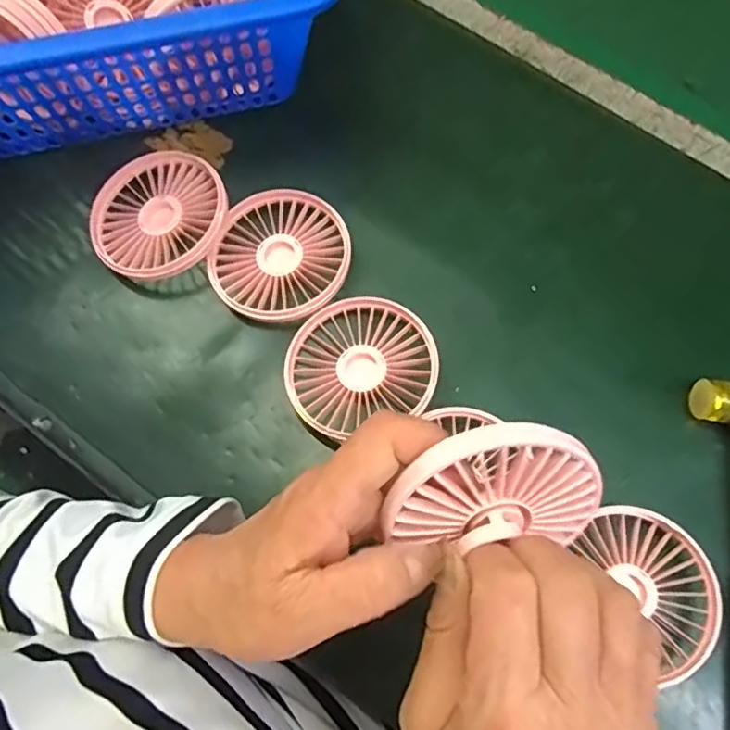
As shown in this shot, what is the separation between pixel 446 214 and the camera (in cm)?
39.6

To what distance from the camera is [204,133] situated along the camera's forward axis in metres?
0.415

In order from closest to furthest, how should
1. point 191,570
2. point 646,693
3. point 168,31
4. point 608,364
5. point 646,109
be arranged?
point 646,693 → point 191,570 → point 168,31 → point 608,364 → point 646,109

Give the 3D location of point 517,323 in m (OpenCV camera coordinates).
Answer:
(0.096, -0.026, 0.374)

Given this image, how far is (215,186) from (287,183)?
0.152ft

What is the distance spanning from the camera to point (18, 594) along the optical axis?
25.5cm

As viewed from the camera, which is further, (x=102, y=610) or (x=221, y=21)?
(x=221, y=21)

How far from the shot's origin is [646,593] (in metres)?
0.315

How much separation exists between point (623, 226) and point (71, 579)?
0.377 metres

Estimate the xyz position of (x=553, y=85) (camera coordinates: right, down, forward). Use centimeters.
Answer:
(13.6, -20.1, 42.6)

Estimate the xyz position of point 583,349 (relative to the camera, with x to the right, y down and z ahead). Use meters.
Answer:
(0.137, -0.010, 0.373)

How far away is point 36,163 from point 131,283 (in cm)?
13.7

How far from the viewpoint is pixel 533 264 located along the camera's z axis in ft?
1.273

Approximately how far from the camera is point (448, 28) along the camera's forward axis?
428 millimetres

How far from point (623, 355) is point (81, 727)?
1.111ft

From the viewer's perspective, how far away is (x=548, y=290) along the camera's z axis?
1.255ft

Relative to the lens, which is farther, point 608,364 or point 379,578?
point 608,364

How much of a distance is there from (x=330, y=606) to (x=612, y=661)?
9.4 centimetres

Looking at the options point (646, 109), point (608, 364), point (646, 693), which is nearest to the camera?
point (646, 693)

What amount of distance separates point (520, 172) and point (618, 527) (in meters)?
0.237

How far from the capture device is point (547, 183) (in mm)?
403

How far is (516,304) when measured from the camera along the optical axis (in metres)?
0.379

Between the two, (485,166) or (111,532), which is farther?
(485,166)
